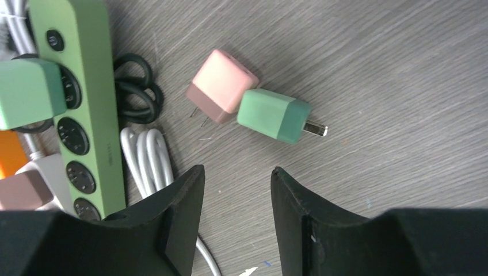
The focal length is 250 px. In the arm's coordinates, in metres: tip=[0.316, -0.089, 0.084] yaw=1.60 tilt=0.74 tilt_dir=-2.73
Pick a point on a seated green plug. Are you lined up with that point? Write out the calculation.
Seated green plug: pixel (29, 92)
Spot straight below the gripper: (264, 146)
Offset right in the picture ≈ -0.146 m
Offset up in the picture ≈ 0.046 m
Picture right, in the arm's axes = (cos(yaw), sin(yaw)) = (cos(1.60), sin(1.60)) = (-0.029, 1.000)
Picture up, in the arm's axes = (-sin(yaw), cos(yaw)) = (-1.000, -0.029)
Move = offset right · picture right + offset up · picture up = -0.146 · (-0.029, 1.000) + 0.046 · (-1.000, -0.029) = (-0.042, -0.147) m
Goal = tip + move = (0.316, -0.089) + (-0.042, -0.147) = (0.274, -0.236) m
Distance to move = √((-0.042)² + (-0.147)²) = 0.153 m
Lined up (within 0.02 m)? 0.153 ≥ 0.02, so no
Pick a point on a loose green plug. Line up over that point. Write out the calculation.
Loose green plug: pixel (273, 115)
Spot straight below the gripper: (264, 146)
Offset right in the picture ≈ 0.015 m
Offset up in the picture ≈ 0.031 m
Picture right, in the arm's axes = (cos(yaw), sin(yaw)) = (cos(1.60), sin(1.60)) = (-0.029, 1.000)
Picture up, in the arm's axes = (-sin(yaw), cos(yaw)) = (-1.000, -0.029)
Move = offset right · picture right + offset up · picture up = 0.015 · (-0.029, 1.000) + 0.031 · (-1.000, -0.029) = (-0.031, 0.014) m
Goal = tip + move = (0.316, -0.089) + (-0.031, 0.014) = (0.285, -0.075) m
Distance to move = √((-0.031)² + 0.014²) = 0.034 m
Lined up before moving (within 0.02 m)? 0.034 ≥ 0.02, so no
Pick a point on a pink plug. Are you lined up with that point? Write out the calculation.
Pink plug: pixel (221, 86)
Spot straight below the gripper: (264, 146)
Offset right in the picture ≈ -0.027 m
Offset up in the picture ≈ 0.050 m
Picture right, in the arm's axes = (cos(yaw), sin(yaw)) = (cos(1.60), sin(1.60)) = (-0.029, 1.000)
Picture up, in the arm's axes = (-sin(yaw), cos(yaw)) = (-1.000, -0.029)
Move = offset right · picture right + offset up · picture up = -0.027 · (-0.029, 1.000) + 0.050 · (-1.000, -0.029) = (-0.049, -0.028) m
Goal = tip + move = (0.316, -0.089) + (-0.049, -0.028) = (0.267, -0.117) m
Distance to move = √((-0.049)² + (-0.028)²) = 0.056 m
Lined up (within 0.02 m)? 0.056 ≥ 0.02, so no
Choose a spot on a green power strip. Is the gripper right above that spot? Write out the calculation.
Green power strip: pixel (75, 86)
Spot straight below the gripper: (264, 146)
Offset right in the picture ≈ -0.136 m
Offset up in the picture ≈ 0.051 m
Picture right, in the arm's axes = (cos(yaw), sin(yaw)) = (cos(1.60), sin(1.60)) = (-0.029, 1.000)
Picture up, in the arm's axes = (-sin(yaw), cos(yaw)) = (-1.000, -0.029)
Move = offset right · picture right + offset up · picture up = -0.136 · (-0.029, 1.000) + 0.051 · (-1.000, -0.029) = (-0.047, -0.137) m
Goal = tip + move = (0.316, -0.089) + (-0.047, -0.137) = (0.269, -0.226) m
Distance to move = √((-0.047)² + (-0.137)²) = 0.145 m
Lined up (within 0.02 m)? 0.145 ≥ 0.02, so no
